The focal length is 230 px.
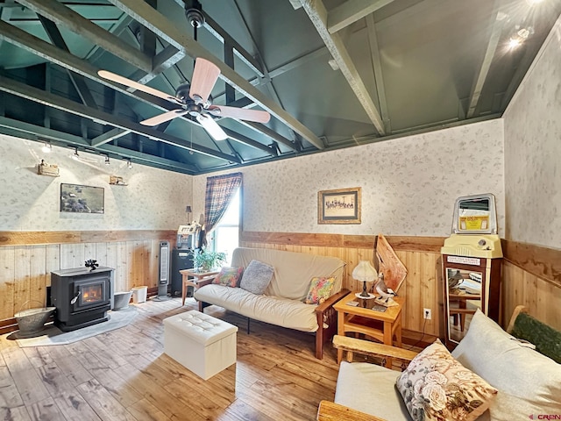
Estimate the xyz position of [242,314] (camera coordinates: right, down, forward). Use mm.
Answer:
(-482, 1314, 2941)

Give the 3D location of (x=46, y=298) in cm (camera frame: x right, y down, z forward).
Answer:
(-337, 127, 336)

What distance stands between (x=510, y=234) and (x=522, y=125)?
36.4 inches

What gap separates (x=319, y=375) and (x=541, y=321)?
1.69 metres

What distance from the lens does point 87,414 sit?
1.74 metres

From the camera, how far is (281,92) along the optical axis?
9.61 ft

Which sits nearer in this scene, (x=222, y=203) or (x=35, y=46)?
(x=35, y=46)

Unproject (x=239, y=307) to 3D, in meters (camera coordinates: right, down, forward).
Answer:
(-0.52, 1.24, 2.97)

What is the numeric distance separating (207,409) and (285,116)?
2701 mm

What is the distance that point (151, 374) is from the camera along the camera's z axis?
2188 millimetres

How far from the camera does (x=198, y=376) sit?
215 cm

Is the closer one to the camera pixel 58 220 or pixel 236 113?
pixel 236 113

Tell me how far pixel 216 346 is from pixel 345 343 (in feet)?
4.01

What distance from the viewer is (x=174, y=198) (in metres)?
5.04

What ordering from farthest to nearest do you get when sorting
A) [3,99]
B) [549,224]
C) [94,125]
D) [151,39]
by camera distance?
1. [94,125]
2. [3,99]
3. [151,39]
4. [549,224]

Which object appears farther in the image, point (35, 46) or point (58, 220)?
point (58, 220)

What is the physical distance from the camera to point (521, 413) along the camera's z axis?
0.87 meters

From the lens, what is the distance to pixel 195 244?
4.85 m

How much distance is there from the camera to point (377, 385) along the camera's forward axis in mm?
1389

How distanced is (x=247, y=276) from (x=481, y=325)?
9.09ft

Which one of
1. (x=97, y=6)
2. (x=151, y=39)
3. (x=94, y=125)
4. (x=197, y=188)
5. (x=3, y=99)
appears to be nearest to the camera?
(x=151, y=39)

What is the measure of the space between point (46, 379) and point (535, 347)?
3619 mm

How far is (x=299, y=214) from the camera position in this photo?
146 inches
